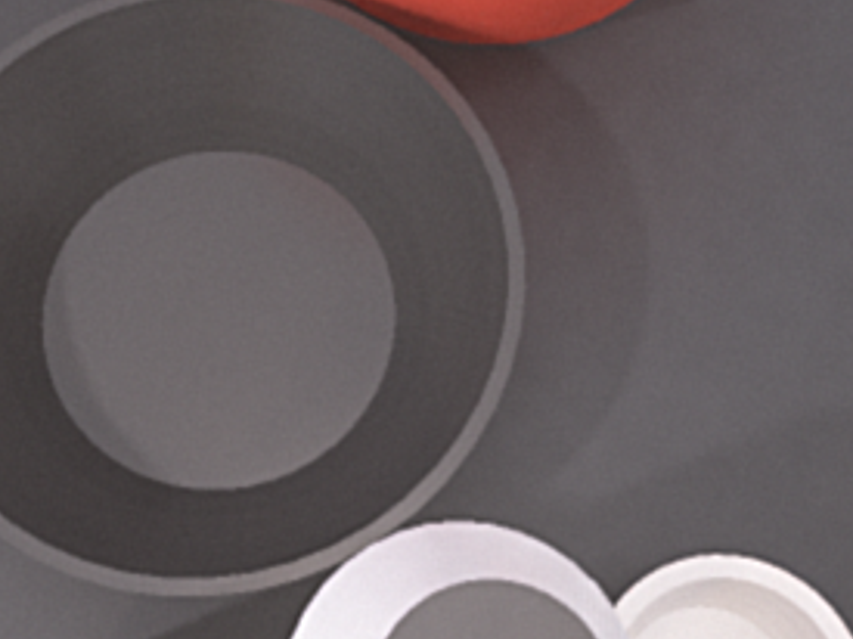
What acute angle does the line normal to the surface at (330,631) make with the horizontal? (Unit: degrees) 25
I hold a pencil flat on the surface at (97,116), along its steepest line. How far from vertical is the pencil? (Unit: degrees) 35
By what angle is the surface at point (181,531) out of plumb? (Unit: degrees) 35
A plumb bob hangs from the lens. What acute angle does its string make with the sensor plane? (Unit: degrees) 73
